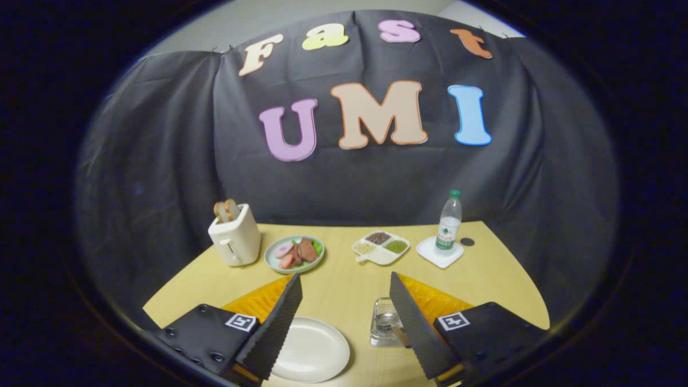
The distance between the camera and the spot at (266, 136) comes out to 30 inches.
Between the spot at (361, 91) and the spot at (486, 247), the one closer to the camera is the spot at (486, 247).
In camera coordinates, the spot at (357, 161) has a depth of 28 inches.
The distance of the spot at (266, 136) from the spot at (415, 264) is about 32 inches.
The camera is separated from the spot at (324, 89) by 25 inches.
